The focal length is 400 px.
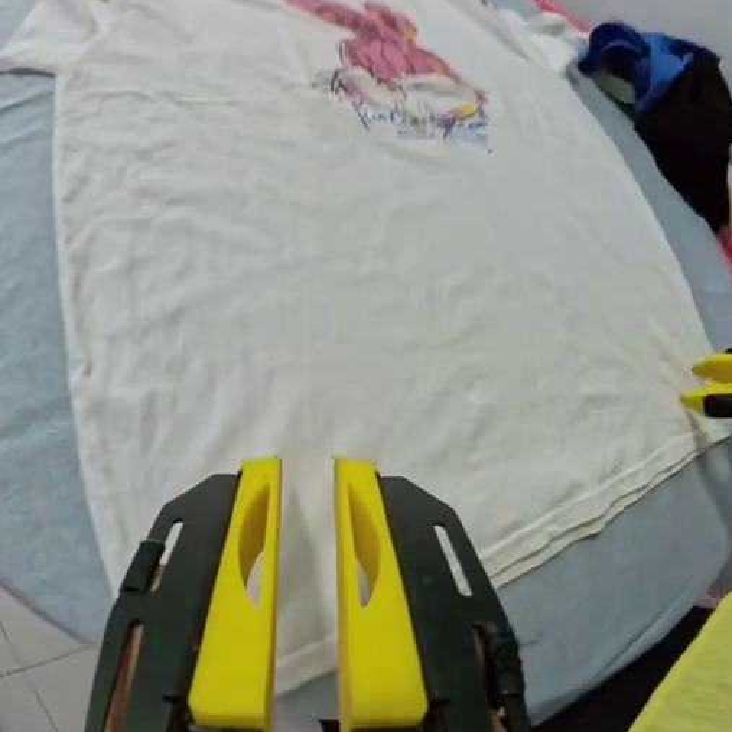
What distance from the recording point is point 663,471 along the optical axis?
0.369m

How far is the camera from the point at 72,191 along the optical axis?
24.8cm

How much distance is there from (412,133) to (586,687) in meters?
0.545

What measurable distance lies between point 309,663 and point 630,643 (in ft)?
1.091

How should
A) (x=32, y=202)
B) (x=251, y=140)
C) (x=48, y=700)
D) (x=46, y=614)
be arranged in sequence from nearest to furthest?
(x=46, y=614) → (x=32, y=202) → (x=251, y=140) → (x=48, y=700)

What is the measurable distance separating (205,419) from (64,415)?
8.9cm

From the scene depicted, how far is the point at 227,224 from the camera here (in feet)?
0.906

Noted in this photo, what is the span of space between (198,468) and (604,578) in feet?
1.153

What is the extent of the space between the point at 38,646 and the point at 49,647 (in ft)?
0.139

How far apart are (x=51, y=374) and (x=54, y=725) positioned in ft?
4.547

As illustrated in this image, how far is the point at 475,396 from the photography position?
0.299 meters

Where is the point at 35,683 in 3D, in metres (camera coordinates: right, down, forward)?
(-1.002, 0.901, 0.685)

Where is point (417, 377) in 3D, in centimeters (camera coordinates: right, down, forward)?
(3.6, 0.7, 28.6)

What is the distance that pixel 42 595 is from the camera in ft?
0.521

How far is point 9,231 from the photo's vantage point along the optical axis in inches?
8.75

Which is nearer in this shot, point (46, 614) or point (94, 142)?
point (46, 614)

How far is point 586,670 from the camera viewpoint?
270 mm

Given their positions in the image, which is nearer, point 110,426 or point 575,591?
point 110,426

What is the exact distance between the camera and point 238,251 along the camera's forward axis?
272mm

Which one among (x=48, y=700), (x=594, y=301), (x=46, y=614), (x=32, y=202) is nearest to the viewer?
(x=46, y=614)

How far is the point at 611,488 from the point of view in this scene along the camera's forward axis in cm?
32.8

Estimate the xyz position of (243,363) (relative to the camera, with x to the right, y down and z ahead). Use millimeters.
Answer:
(-75, -4, 246)

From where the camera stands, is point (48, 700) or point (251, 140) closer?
point (251, 140)
